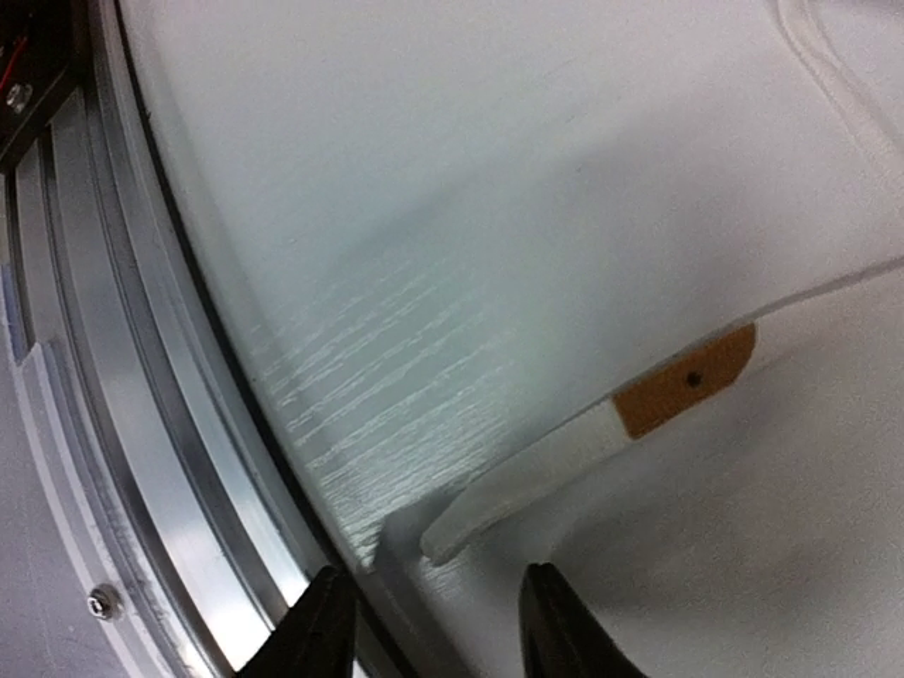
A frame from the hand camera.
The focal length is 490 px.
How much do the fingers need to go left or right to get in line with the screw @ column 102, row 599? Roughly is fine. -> Left by 0.11 meters
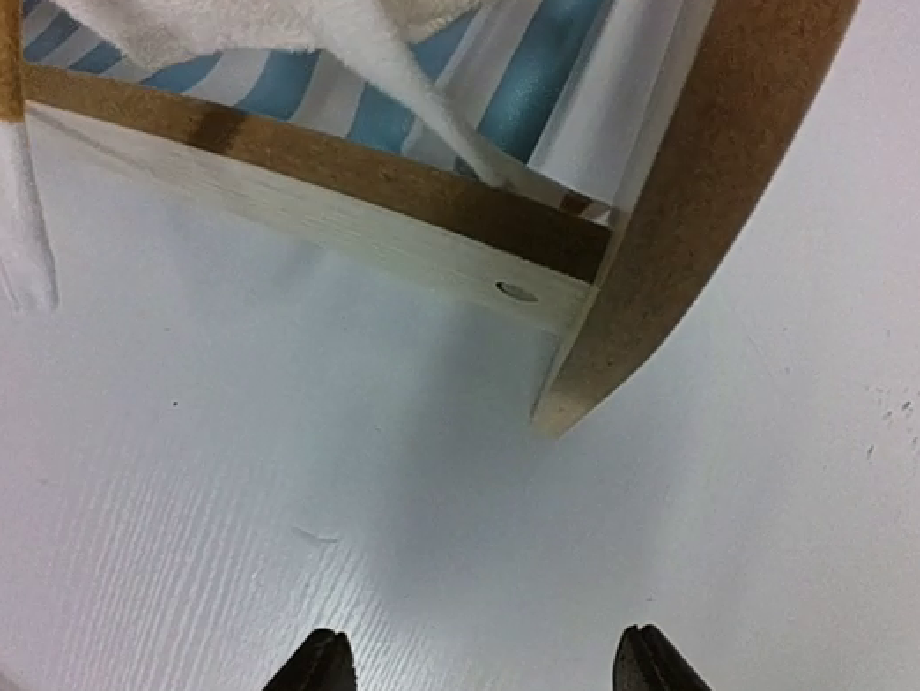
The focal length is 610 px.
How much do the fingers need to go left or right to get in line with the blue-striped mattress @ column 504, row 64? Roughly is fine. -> Right by 0.01 meters
